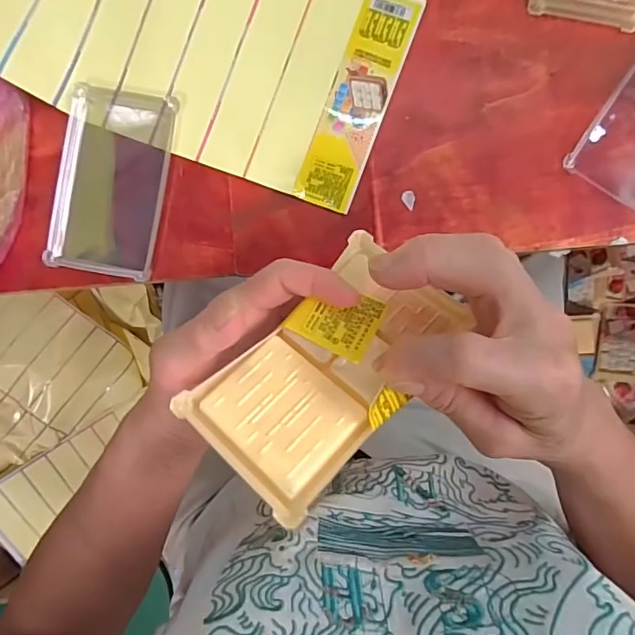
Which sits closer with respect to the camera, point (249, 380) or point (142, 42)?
point (249, 380)

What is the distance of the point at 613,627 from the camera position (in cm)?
20.7

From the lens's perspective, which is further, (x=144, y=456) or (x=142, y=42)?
(x=142, y=42)

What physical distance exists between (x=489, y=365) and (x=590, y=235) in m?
0.257

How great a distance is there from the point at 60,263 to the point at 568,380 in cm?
35.0

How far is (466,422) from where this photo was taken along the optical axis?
0.706ft

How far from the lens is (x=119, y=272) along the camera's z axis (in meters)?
0.383

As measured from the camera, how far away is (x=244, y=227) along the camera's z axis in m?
0.385

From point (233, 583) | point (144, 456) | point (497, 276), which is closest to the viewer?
point (497, 276)

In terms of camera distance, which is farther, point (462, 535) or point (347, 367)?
point (462, 535)

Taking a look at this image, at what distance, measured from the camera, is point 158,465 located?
11.23 inches

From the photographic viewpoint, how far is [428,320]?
25.3 centimetres

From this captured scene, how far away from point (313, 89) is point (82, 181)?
0.194 m

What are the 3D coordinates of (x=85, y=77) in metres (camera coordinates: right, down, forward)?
(-0.182, -0.189, 0.381)

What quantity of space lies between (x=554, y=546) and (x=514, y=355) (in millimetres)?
131

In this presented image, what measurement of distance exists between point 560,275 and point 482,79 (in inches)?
11.41

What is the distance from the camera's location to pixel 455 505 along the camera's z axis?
0.312 m

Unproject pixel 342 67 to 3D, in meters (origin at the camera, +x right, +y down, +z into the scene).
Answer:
(0.018, -0.192, 0.383)

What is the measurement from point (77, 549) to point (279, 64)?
1.204ft

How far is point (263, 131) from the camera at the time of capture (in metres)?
0.385

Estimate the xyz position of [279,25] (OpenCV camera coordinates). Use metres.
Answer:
(-0.030, -0.227, 0.386)

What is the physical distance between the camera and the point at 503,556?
251mm

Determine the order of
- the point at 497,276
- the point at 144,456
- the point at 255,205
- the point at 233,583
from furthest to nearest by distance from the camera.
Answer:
1. the point at 255,205
2. the point at 144,456
3. the point at 233,583
4. the point at 497,276
